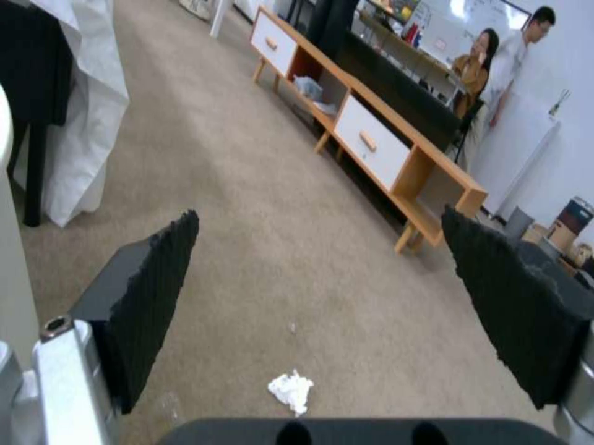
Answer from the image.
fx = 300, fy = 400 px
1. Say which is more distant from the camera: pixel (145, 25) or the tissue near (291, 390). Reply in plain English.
Pixel (145, 25) is further away.
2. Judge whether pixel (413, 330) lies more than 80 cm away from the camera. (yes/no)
yes
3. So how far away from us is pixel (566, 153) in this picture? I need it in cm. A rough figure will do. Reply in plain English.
Its depth is about 326 cm.
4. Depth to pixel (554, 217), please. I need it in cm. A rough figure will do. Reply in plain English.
Its depth is about 336 cm.
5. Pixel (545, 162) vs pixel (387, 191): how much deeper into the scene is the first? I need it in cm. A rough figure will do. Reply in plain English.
Approximately 186 cm.
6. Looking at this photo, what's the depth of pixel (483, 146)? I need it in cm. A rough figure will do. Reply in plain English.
About 369 cm from the camera.
